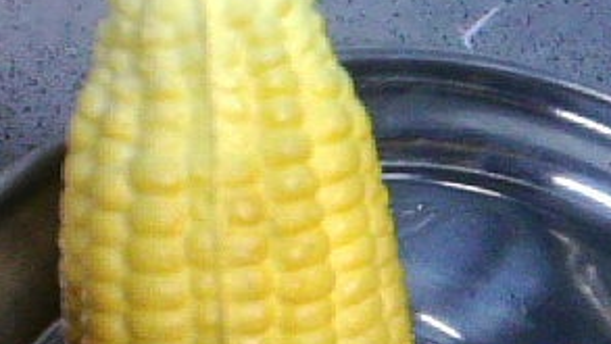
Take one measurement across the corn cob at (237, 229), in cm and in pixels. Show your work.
Real span ≈ 4.0 cm
Edge pixels: (60, 238), (390, 223)
Span in pixels = √((390 − 60)² + (238 − 223)²) = 330 px
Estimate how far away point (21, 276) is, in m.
0.138
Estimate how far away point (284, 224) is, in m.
0.113
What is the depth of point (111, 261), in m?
0.113
